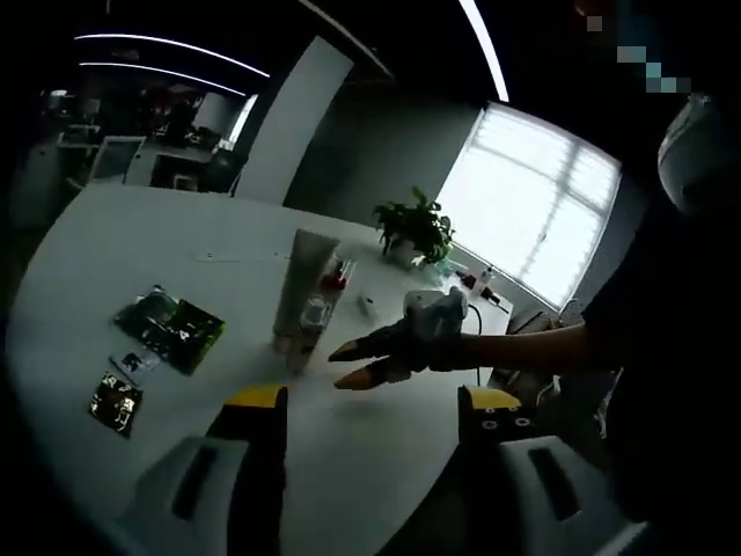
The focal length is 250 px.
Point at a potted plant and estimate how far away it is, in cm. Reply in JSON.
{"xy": [415, 231], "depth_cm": 107.9}
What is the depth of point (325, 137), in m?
3.36
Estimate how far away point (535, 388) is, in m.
1.69
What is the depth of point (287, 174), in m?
2.79
